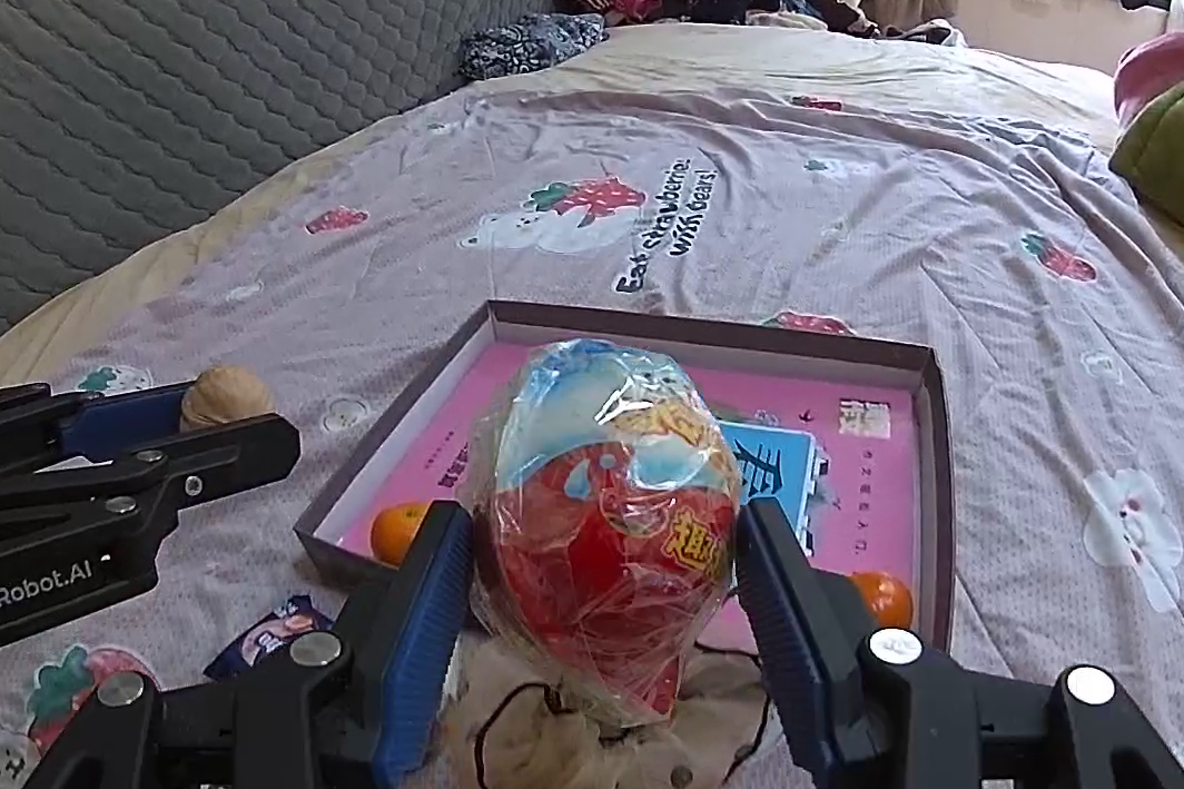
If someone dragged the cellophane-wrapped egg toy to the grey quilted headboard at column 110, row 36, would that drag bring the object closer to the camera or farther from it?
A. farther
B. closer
A
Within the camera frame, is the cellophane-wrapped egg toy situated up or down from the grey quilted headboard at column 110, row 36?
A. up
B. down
B
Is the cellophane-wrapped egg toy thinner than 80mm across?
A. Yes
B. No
A
